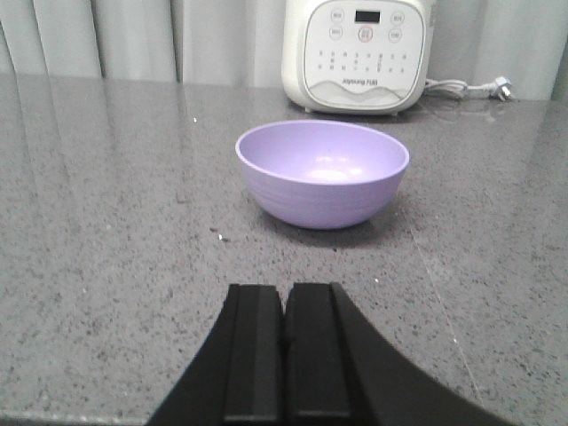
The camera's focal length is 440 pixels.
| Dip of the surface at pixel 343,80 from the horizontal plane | 89 deg |
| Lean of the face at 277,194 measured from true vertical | 16 deg |
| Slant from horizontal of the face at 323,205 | 73 deg |
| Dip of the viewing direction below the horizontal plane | 29 deg |
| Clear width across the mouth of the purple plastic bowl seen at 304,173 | 131 mm |
